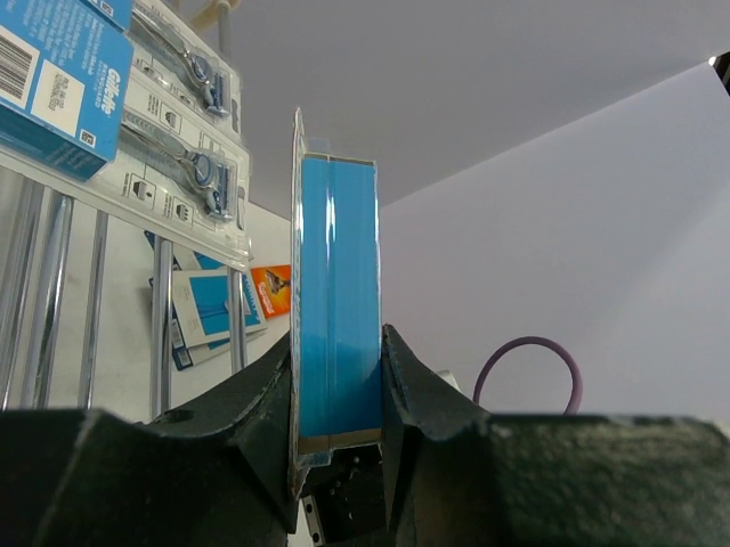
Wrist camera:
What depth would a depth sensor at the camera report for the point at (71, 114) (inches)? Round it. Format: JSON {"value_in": 8}
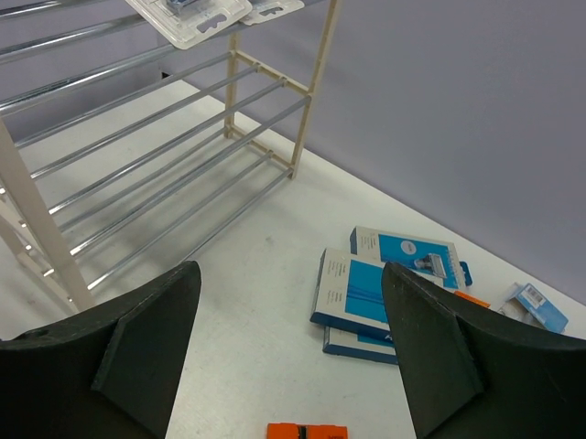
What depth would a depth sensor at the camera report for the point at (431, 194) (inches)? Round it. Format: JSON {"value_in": 28}
